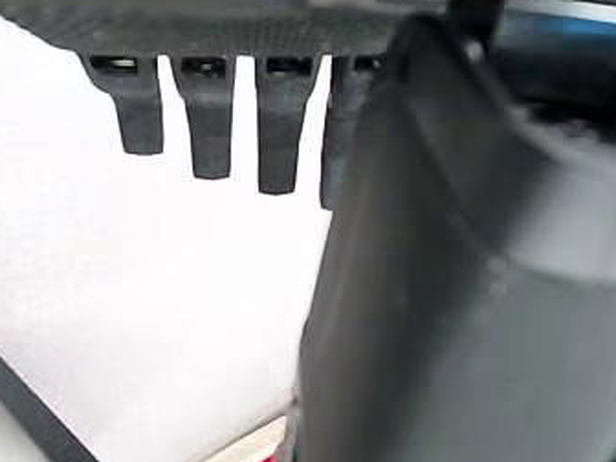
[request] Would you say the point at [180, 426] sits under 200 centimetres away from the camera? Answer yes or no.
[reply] Yes
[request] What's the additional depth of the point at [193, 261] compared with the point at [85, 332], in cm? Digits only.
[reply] 13.4
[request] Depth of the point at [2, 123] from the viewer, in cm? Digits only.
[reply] 57.7
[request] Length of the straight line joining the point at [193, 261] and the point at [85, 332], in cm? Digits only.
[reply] 20.7
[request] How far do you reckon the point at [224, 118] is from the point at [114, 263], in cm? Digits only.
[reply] 67.3
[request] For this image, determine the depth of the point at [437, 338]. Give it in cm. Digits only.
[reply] 6.7
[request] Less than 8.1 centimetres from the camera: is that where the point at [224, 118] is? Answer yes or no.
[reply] No
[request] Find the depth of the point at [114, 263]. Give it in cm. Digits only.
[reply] 76.0
